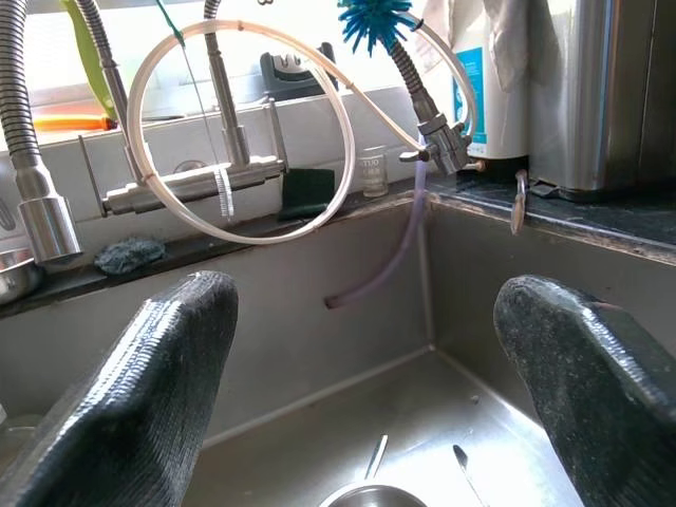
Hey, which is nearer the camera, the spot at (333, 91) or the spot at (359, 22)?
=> The spot at (359, 22).
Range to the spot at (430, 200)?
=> 51.4 cm.
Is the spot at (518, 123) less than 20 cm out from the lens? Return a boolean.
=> False
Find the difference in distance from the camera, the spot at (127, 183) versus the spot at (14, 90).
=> 19.1 cm.
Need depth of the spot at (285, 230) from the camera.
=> 46.7 cm.
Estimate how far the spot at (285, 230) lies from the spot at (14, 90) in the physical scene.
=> 27.2 cm.
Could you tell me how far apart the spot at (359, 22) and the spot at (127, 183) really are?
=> 27.4 cm.
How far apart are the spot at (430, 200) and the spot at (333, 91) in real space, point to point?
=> 17.7 cm.
